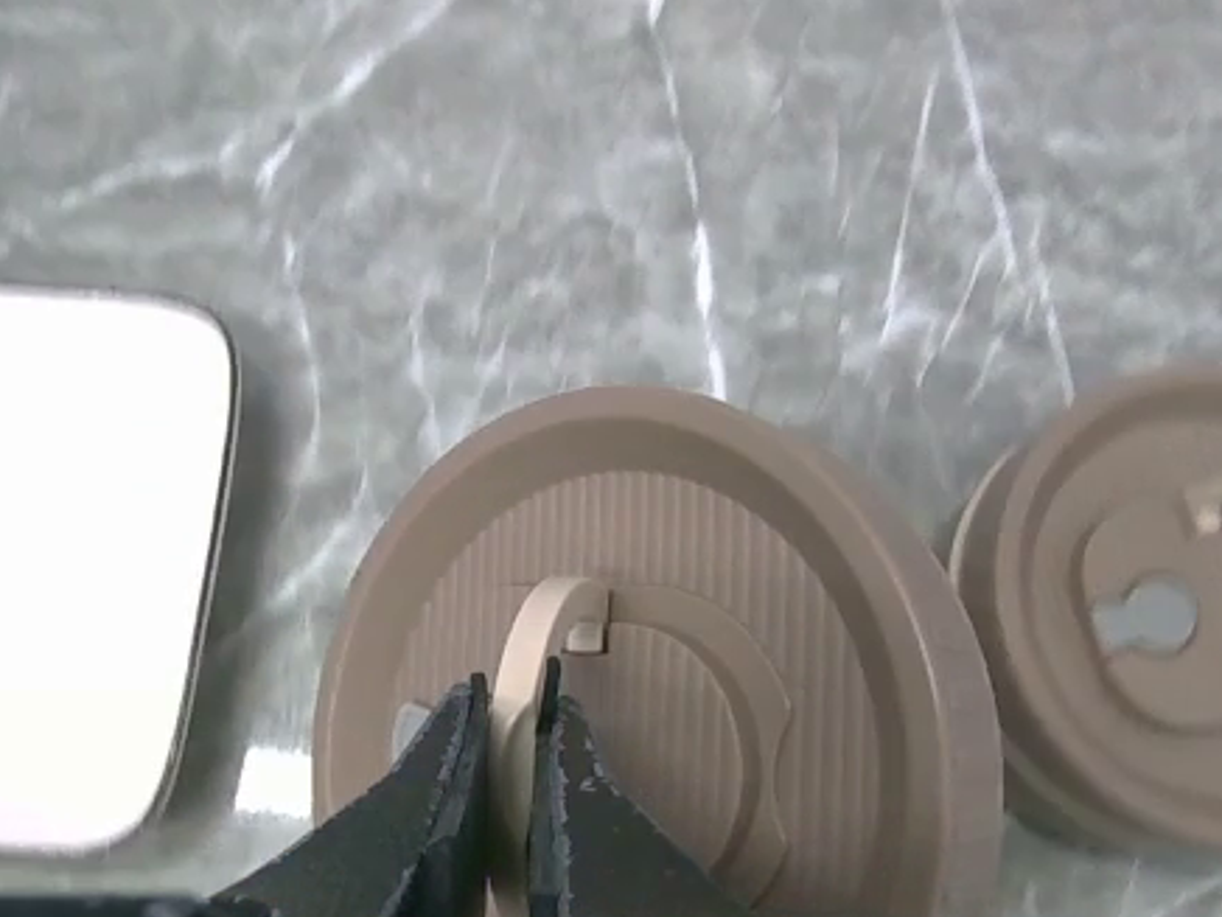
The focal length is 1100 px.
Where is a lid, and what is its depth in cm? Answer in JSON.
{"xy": [758, 635], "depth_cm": 16.0}
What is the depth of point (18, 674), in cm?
29.4
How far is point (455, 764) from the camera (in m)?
0.111
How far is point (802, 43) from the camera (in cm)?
36.9
